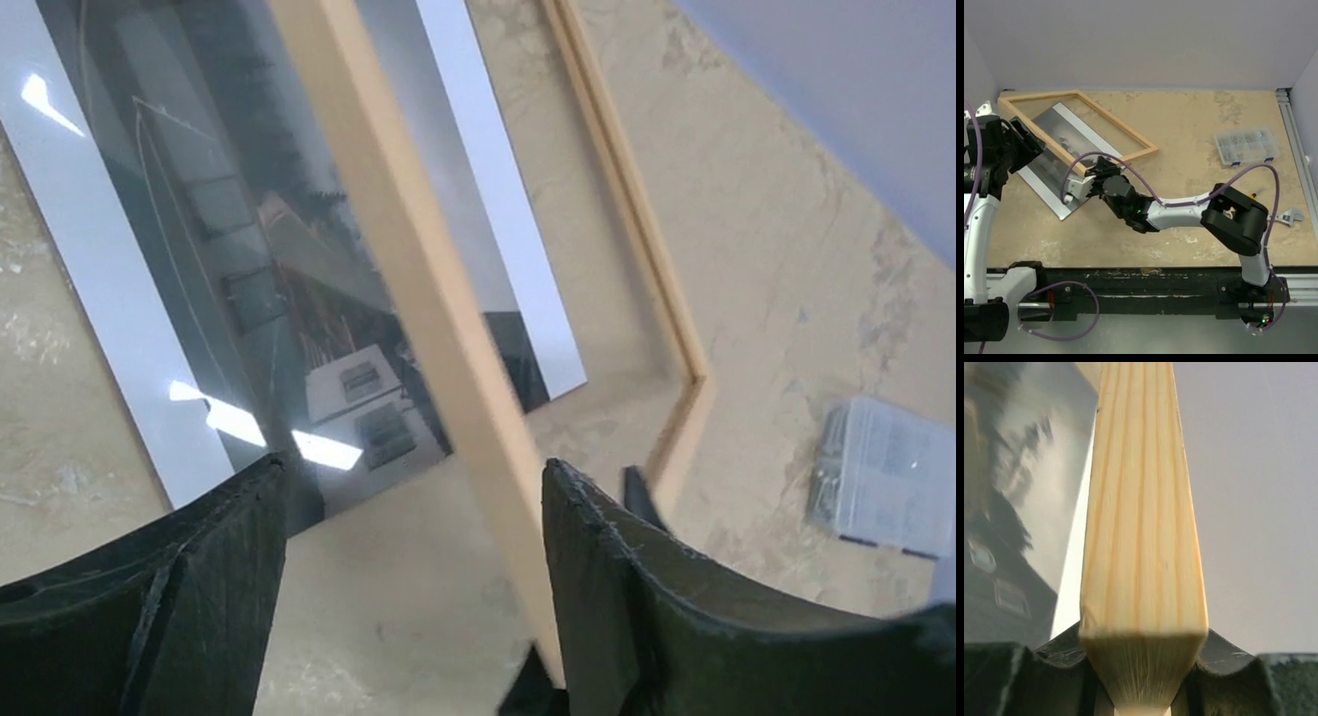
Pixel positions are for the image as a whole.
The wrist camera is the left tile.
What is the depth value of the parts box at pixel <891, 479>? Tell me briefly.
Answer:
The estimated depth of the parts box at pixel <891, 479> from the camera is 25.6 inches.
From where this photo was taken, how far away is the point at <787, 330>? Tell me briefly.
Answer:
Looking through the camera, the point at <787, 330> is about 24.8 inches away.
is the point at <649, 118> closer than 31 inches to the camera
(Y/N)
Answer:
Y
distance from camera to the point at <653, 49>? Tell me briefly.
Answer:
The camera is separated from the point at <653, 49> by 21.6 inches.
